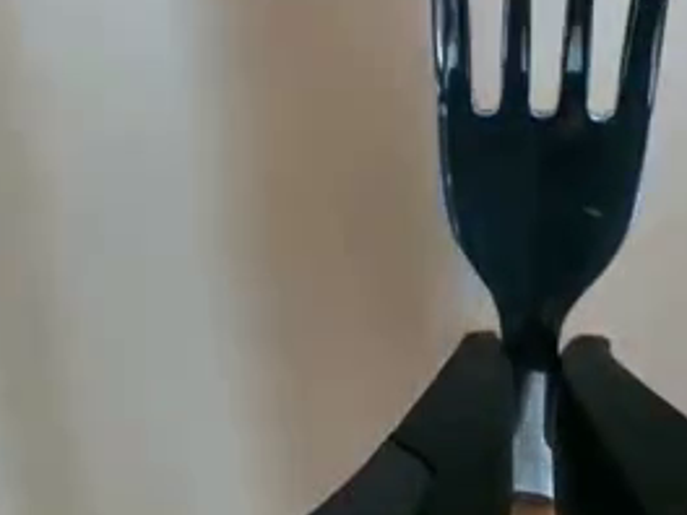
Calculate the distance from the surface at (615, 482) to the dark fork at (542, 198). (Unit: metres) Return JSON.
Answer:
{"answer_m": 0.035}
How much farther from the viewer is the surface at (66, 479) than the dark fork at (542, 198), in metres? Return JSON.
Answer:
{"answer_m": 0.070}
How far back is the surface at (305, 274) relative to the surface at (615, 482), as seen by the camera, in metres? Return JSON.
Answer:
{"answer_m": 0.082}
What is the depth value of the surface at (300, 482), in metres? Return JSON.
Answer:
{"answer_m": 0.163}
Would you say the surface at (19, 185) sits under 0.1 metres away from the camera? Return JSON.
Answer:
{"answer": false}
How much is the distance from the surface at (253, 206) to the surface at (305, 274), in metres? Return JSON.
Answer:
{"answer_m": 0.015}
Does the surface at (230, 84) sit beyond the 0.08 metres mark from the camera? Return JSON.
Answer:
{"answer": true}
What is the distance between the camera and the surface at (253, 206), in metres? Return JSON.
Answer:
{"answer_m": 0.154}
